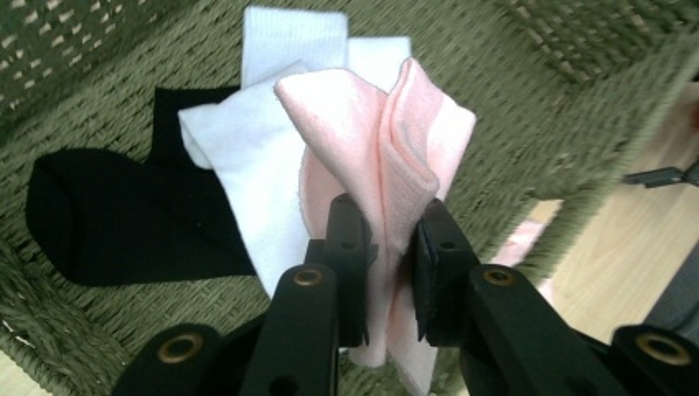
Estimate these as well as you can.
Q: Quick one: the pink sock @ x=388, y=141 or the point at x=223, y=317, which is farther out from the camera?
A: point at x=223, y=317
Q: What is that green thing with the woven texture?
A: It is a woven basket.
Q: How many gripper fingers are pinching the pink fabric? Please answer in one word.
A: Two
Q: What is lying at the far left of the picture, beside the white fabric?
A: It is a black sock.
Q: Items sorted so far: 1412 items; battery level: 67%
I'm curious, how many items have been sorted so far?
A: 1412 items
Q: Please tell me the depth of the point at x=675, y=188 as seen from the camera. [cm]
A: 32.2
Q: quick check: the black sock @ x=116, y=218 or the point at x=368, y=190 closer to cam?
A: point at x=368, y=190
